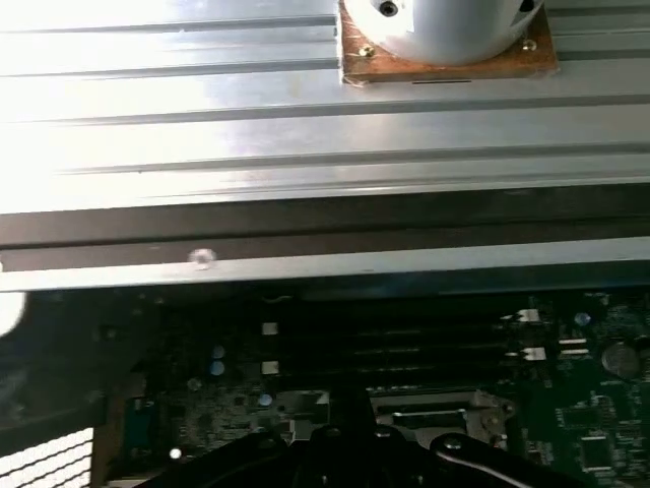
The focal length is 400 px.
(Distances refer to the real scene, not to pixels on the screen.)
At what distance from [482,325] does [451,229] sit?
16.0 centimetres

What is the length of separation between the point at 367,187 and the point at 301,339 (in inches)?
4.44

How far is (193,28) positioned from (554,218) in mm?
313

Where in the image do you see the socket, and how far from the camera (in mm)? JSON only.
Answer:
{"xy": [437, 411], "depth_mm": 220}

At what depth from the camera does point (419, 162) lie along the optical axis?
0.280 m

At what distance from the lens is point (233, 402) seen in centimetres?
22.3

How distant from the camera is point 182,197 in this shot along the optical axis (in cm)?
27.8

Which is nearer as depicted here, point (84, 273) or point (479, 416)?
point (84, 273)

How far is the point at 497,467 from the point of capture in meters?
0.095

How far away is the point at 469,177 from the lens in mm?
277

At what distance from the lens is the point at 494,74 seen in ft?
0.956

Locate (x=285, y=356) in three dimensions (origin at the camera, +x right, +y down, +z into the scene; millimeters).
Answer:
(-22, 60, 226)

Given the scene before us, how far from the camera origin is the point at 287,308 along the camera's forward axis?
0.777 feet

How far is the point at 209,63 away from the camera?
300 mm

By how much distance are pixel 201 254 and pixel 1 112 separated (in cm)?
30.5

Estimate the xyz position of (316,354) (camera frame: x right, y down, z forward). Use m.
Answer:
(-0.005, 0.060, 0.228)

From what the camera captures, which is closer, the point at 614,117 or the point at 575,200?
the point at 575,200

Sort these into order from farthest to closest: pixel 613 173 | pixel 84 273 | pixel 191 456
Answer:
pixel 613 173, pixel 191 456, pixel 84 273
